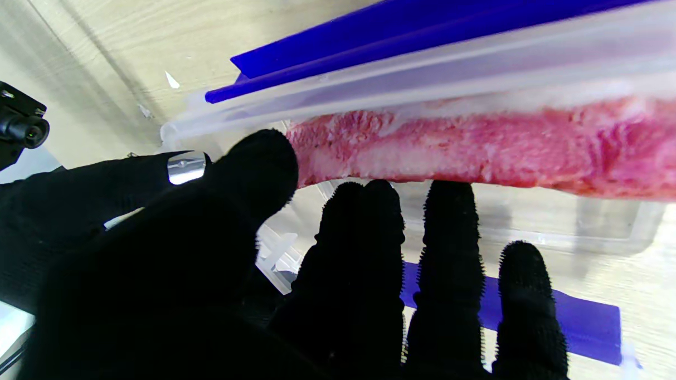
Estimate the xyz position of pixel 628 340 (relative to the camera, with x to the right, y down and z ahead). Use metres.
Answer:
(0.179, 0.093, 0.185)

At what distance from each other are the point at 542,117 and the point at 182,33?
0.654 feet

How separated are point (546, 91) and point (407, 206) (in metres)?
0.10

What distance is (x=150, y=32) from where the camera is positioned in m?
0.20

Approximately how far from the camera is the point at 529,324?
0.10 meters

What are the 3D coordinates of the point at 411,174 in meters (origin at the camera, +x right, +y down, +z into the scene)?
(0.025, -0.005, 0.102)

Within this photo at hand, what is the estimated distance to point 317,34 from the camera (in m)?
0.13

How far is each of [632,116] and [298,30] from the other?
13.3 centimetres

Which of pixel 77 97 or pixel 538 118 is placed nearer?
pixel 538 118

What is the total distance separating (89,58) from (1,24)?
0.480 ft

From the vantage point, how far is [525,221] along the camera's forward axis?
0.16m

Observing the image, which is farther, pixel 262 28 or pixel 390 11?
pixel 262 28

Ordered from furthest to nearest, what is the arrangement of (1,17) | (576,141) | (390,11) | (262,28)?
(1,17), (262,28), (390,11), (576,141)

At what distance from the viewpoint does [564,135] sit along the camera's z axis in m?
0.08

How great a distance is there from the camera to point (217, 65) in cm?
19.1

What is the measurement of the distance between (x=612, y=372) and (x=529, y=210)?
0.517 ft

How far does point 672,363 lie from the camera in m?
0.18

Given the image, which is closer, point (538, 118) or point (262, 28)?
point (538, 118)

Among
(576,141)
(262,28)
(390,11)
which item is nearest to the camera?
(576,141)

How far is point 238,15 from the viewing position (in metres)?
0.16

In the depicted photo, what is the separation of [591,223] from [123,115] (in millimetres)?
375

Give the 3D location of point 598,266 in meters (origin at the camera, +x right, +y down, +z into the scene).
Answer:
(0.136, 0.040, 0.158)

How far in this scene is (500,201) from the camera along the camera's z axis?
0.519ft
